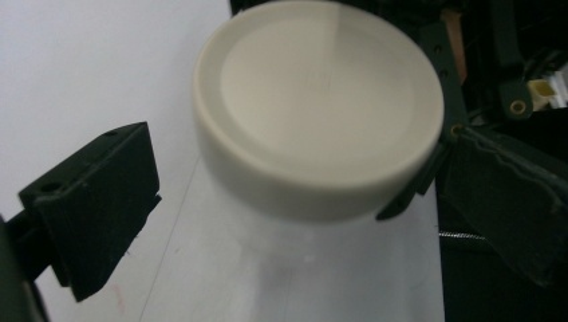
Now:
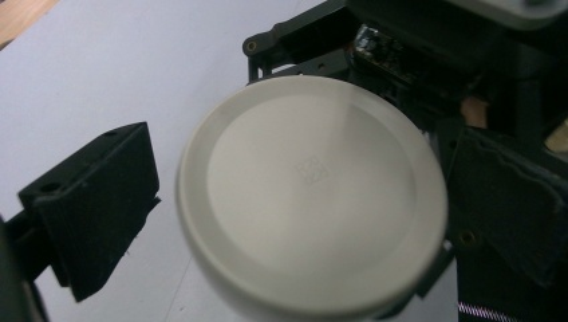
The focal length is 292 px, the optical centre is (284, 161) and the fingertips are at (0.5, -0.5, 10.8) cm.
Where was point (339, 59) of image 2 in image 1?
out of view
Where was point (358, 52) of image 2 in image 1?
out of view
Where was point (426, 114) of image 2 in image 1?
[410, 25]
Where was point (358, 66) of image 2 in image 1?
out of view
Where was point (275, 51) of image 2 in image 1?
out of view
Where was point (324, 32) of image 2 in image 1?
out of view
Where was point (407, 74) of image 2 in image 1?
out of view
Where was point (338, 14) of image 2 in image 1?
out of view
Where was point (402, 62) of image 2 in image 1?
out of view
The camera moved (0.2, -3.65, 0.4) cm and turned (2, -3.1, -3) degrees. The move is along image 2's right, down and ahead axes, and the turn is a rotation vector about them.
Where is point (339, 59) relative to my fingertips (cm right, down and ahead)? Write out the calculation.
In image 1: out of view, so can't triangulate
Depth ≈ 13.4 cm
Right of the camera = (x − centre x) × depth ÷ focal length = (339 − 284) × 13.4 ÷ 292 = 2.5 cm
Down from the camera = (y − centre y) × depth ÷ focal length = (59 − 161) × 13.4 ÷ 292 = -4.7 cm
Offset = (right, down, depth) − fingertips = (2.5, -4.7, 13.4) − (0.5, -0.5, 10.8) = (2.0, -4.2, 2.6) cm
Between the fingers? no
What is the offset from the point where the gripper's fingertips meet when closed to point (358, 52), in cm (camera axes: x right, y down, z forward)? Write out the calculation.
In image 1: out of view, so can't triangulate
Depth ≈ 12.0 cm
Right of the camera = (x − centre x) × depth ÷ focal length = (358 − 284) × 12.0 ÷ 292 = 3.0 cm
Down from the camera = (y − centre y) × depth ÷ focal length = (52 − 161) × 12.0 ÷ 292 = -4.5 cm
Offset = (right, down, depth) − fingertips = (3.0, -4.5, 12.0) − (0.5, -0.5, 10.8) = (2.5, -4.0, 1.2) cm
Between the fingers? no
